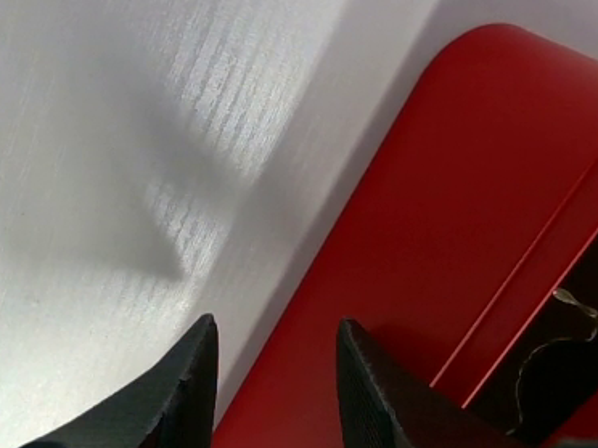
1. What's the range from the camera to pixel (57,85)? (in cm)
11.8
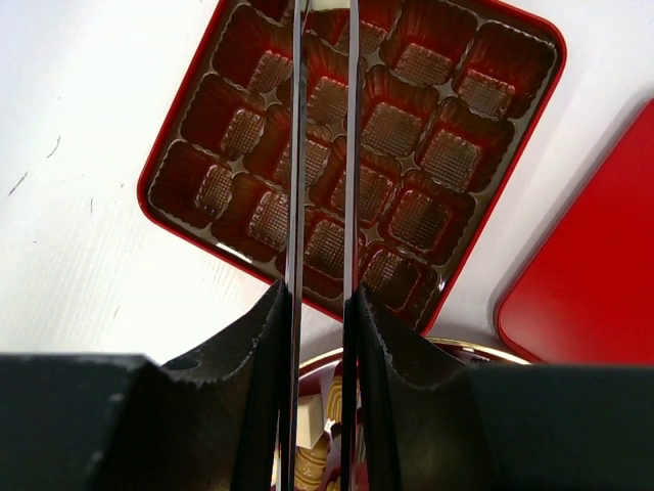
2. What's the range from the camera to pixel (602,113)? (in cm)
24.6
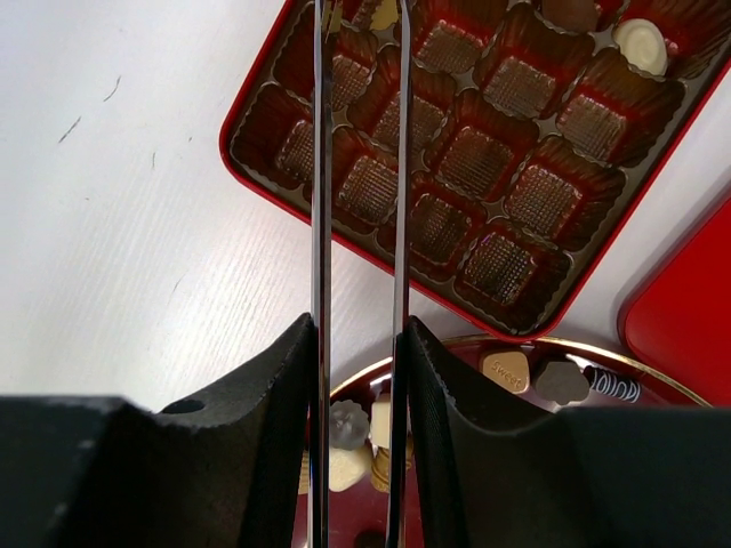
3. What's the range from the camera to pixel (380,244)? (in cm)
21.5
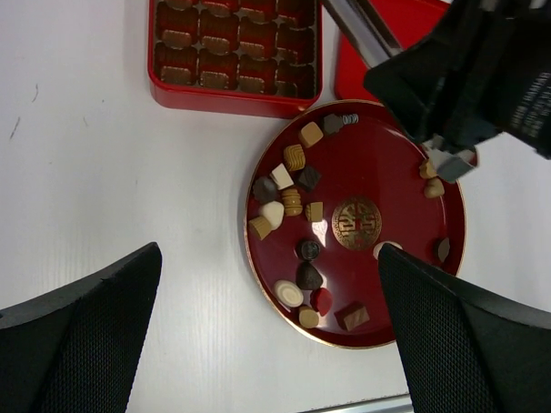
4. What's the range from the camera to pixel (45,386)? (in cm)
7.3
